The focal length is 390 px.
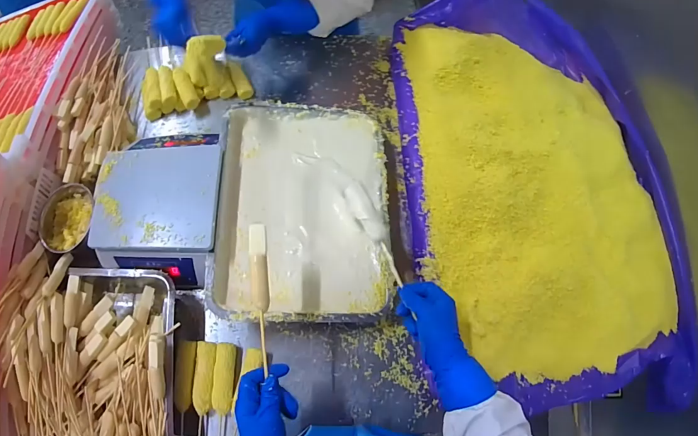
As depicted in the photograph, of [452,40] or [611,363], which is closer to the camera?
[611,363]

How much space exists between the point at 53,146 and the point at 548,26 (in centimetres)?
128.7

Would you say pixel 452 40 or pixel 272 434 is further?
pixel 452 40

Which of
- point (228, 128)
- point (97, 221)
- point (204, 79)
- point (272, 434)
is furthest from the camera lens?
point (204, 79)

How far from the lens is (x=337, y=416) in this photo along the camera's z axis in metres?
0.59

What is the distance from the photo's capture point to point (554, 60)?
0.93 metres

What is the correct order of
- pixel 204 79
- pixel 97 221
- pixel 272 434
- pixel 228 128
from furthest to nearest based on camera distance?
1. pixel 204 79
2. pixel 228 128
3. pixel 97 221
4. pixel 272 434

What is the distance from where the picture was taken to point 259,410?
0.41 meters

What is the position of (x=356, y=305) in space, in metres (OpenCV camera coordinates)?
(0.012, 0.136, 0.595)

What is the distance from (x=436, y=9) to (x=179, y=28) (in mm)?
575

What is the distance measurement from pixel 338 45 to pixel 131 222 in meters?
0.63

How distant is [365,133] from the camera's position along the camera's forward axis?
70.9 cm

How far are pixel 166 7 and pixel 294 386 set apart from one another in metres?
0.76

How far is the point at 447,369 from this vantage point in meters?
0.46

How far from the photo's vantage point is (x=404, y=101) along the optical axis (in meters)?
0.77

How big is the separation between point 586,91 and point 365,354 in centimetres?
87.2

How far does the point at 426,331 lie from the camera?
1.600ft

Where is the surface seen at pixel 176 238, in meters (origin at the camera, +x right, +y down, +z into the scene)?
(-0.264, 0.032, 0.555)

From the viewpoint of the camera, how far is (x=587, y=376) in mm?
575

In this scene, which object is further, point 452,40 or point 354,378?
point 452,40

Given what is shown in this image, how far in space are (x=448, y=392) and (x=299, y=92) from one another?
0.67 m

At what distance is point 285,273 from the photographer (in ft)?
1.98

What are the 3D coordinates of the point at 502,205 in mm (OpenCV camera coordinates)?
(279, -22, 665)
